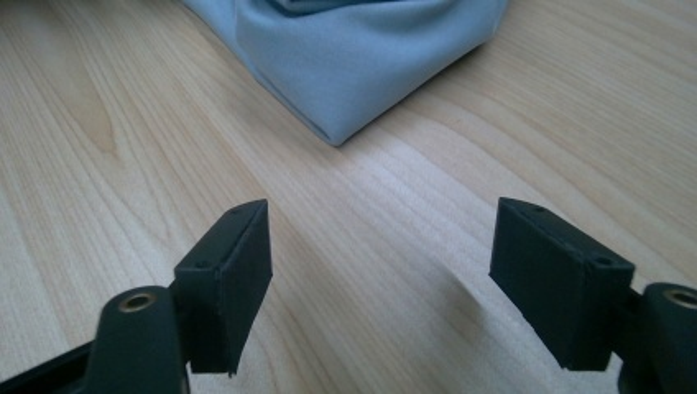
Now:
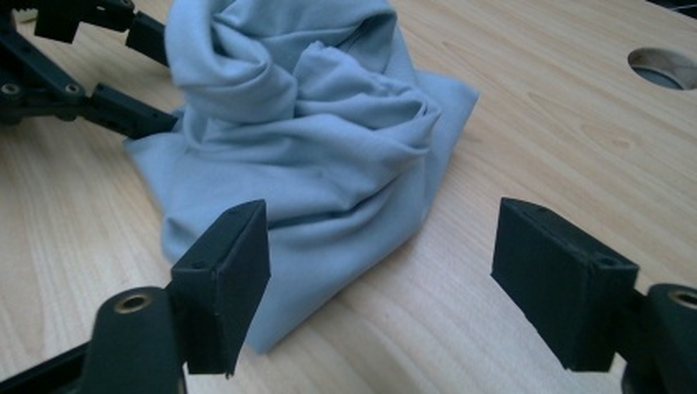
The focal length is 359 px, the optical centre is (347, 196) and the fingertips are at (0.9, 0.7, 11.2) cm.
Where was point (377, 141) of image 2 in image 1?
out of view
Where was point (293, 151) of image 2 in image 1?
out of view
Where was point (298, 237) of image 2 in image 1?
[377, 12]
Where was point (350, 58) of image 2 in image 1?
out of view
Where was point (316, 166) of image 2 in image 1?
out of view
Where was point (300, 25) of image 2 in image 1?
out of view
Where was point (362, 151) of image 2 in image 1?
out of view
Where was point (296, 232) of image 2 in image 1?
[375, 7]
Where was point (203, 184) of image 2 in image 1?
out of view
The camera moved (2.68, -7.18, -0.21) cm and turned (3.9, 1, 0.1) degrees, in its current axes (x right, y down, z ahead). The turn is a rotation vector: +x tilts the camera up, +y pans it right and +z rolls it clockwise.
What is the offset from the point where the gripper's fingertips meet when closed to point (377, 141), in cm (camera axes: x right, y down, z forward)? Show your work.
Match in image 1: out of view, so can't triangulate
Estimated depth ≈ 13.0 cm
Right of the camera = (x - centre x) · depth / focal length = (377 - 347) · 13.0 / 359 = 1.1 cm
Down from the camera = (y - centre y) · depth / focal length = (141 - 196) · 13.0 / 359 = -2.0 cm
From the fingertips = (right, down, depth) - fingertips = (1.1, -2.0, 13.0) - (0.9, 0.7, 11.2) = (0.2, -2.7, 1.8) cm
Between the fingers? no
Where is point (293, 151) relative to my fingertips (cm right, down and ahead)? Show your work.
Match in image 1: out of view, so can't triangulate
Estimated depth ≈ 14.1 cm
Right of the camera = (x - centre x) · depth / focal length = (293 - 347) · 14.1 / 359 = -2.1 cm
Down from the camera = (y - centre y) · depth / focal length = (151 - 196) · 14.1 / 359 = -1.8 cm
From the fingertips = (right, down, depth) - fingertips = (-2.1, -1.8, 14.1) - (0.9, 0.7, 11.2) = (-3.0, -2.5, 2.9) cm
Between the fingers? no
